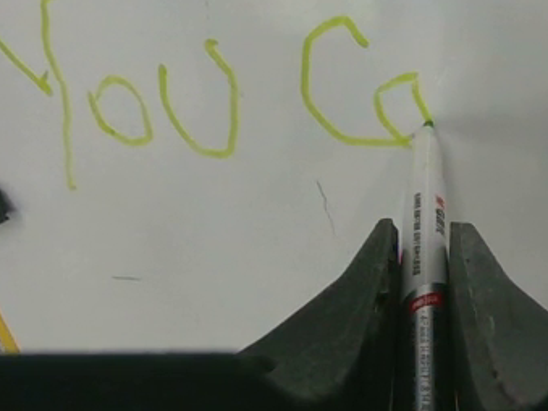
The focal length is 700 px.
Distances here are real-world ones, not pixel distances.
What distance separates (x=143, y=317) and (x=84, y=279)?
2.6cm

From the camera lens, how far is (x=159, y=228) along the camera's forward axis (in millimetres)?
264

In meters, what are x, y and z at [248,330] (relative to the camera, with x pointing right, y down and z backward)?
(-0.008, 0.047, -0.280)

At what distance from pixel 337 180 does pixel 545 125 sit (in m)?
0.069

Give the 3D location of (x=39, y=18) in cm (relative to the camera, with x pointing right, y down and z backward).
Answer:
(-6.9, -5.7, -22.9)

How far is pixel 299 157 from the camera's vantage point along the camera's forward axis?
22.5 cm

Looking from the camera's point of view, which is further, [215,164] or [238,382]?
[215,164]

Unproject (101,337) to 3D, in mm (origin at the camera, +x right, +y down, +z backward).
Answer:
(-67, 52, -307)

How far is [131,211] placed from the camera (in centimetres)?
26.3

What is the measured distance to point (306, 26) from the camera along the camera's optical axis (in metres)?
0.198

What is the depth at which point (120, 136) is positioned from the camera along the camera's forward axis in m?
0.245

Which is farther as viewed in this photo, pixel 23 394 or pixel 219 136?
pixel 219 136

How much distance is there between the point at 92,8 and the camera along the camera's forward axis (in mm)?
220

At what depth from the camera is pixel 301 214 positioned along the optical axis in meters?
0.238

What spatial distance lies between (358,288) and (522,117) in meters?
0.110

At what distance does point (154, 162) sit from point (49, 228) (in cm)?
5.9

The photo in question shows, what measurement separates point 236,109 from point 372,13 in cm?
5.6

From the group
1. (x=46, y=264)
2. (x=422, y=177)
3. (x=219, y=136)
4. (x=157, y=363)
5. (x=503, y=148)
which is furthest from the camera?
(x=46, y=264)

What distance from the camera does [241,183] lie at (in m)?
0.239

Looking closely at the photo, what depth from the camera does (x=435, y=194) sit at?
15.9 centimetres

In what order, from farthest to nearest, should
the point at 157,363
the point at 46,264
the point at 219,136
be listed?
1. the point at 46,264
2. the point at 219,136
3. the point at 157,363

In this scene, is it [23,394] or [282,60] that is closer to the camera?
[23,394]

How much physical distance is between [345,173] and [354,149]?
10 mm
